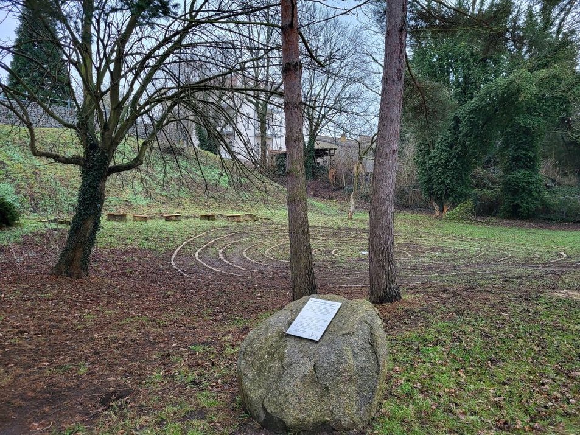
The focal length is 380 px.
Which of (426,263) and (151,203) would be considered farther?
(151,203)

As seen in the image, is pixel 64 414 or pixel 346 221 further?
pixel 346 221

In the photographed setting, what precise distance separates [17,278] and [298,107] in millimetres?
5812

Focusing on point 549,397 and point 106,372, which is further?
point 106,372

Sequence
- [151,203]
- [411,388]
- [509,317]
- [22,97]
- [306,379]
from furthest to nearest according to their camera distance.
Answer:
[151,203]
[22,97]
[509,317]
[411,388]
[306,379]

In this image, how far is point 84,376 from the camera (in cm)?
388

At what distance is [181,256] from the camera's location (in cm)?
1098

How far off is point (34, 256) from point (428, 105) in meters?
9.88

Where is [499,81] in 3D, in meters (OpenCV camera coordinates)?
(9.94, -6.43, 17.92)

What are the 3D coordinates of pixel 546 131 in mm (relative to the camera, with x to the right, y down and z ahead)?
(13604, -4578, 20047)

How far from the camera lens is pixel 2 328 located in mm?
4852

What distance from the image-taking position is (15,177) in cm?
1564

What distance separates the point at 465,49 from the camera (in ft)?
64.3

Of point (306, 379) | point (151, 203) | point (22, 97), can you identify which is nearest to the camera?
point (306, 379)

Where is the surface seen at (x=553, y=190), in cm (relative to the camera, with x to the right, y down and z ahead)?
(1465, -152, 2105)

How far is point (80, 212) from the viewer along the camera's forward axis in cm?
728

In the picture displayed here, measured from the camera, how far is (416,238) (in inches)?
576

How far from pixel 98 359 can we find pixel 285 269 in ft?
18.9

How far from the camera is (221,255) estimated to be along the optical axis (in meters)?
11.2

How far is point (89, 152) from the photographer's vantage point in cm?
735

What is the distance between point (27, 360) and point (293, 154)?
4041 mm

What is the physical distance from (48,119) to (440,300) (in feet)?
75.8

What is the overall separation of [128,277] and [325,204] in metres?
19.0
